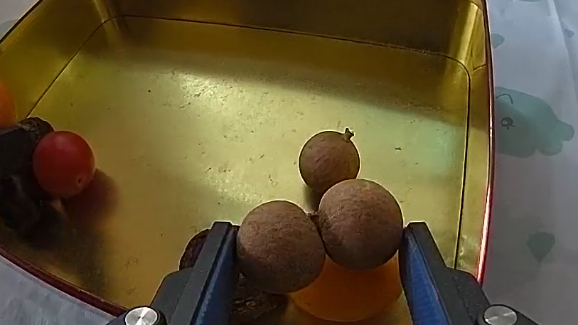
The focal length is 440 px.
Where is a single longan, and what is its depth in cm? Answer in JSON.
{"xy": [330, 159], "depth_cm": 16.6}
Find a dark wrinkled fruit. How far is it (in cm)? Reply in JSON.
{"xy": [254, 301], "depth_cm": 14.3}
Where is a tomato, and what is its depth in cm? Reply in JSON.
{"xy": [63, 163], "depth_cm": 16.7}
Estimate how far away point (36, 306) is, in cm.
14.6
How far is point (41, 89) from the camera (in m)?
0.22
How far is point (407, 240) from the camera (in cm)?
10.8
